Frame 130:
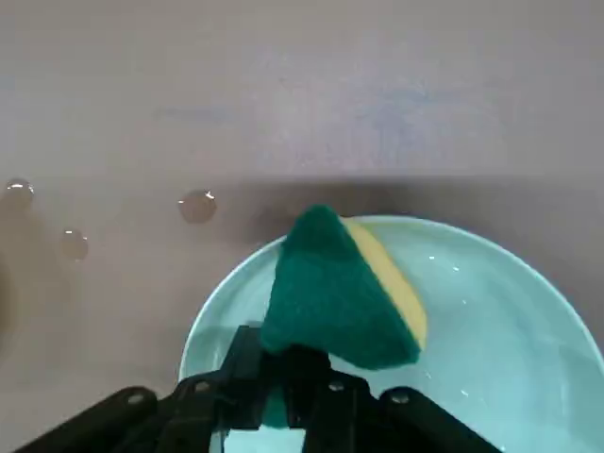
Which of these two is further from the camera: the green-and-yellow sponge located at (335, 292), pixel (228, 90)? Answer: Pixel (228, 90).
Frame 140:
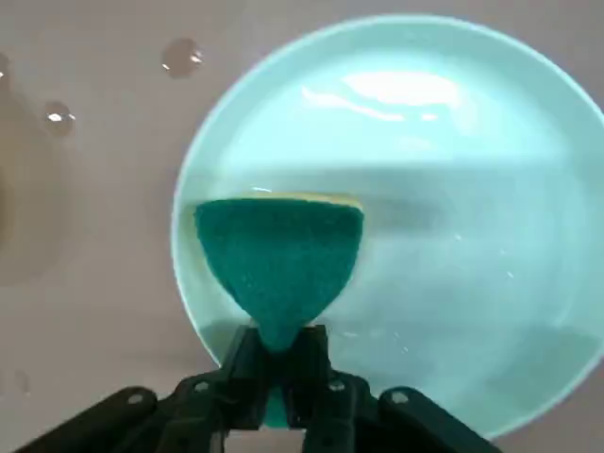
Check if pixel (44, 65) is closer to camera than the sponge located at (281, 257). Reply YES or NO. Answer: NO.
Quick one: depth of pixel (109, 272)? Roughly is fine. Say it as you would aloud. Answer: Eight inches.
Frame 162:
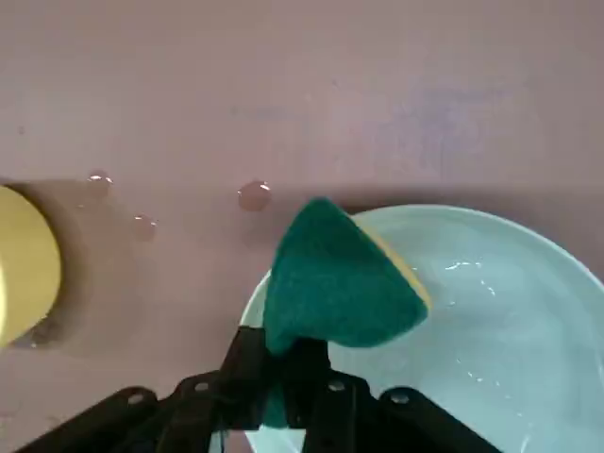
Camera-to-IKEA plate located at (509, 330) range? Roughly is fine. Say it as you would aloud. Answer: Seven inches.
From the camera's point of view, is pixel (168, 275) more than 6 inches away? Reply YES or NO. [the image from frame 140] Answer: YES.
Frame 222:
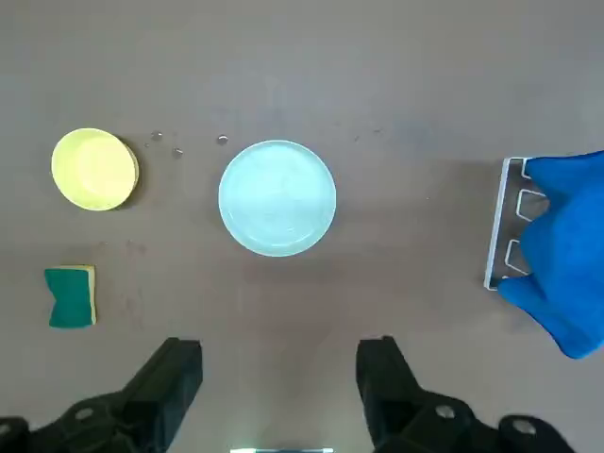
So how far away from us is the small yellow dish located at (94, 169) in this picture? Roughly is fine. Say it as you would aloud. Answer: Twenty-two inches.
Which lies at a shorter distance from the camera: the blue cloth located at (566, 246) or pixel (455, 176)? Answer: The blue cloth located at (566, 246).
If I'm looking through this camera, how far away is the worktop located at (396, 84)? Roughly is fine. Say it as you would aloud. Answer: Twenty-two inches.
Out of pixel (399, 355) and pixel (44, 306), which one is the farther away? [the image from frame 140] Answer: Pixel (44, 306).
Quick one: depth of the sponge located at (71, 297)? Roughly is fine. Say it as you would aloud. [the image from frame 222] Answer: Twenty-four inches.
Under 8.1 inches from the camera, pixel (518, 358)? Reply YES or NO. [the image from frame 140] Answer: YES.
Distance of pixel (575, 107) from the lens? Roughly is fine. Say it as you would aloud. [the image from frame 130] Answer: Six inches.
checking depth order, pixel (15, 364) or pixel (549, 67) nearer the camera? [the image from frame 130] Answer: Pixel (549, 67).
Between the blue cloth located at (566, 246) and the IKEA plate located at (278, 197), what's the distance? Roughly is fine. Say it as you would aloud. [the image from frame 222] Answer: Sixteen inches.
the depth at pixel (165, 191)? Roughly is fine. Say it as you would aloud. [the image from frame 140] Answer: Seven inches.
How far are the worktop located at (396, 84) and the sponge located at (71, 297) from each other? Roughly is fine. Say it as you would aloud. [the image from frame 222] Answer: Twenty-five inches.
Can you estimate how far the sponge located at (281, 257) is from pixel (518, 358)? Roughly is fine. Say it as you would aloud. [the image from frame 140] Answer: Four inches.
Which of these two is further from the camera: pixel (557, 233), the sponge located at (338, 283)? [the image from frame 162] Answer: Pixel (557, 233).
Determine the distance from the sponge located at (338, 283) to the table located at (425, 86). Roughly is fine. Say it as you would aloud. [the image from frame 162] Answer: Four inches.
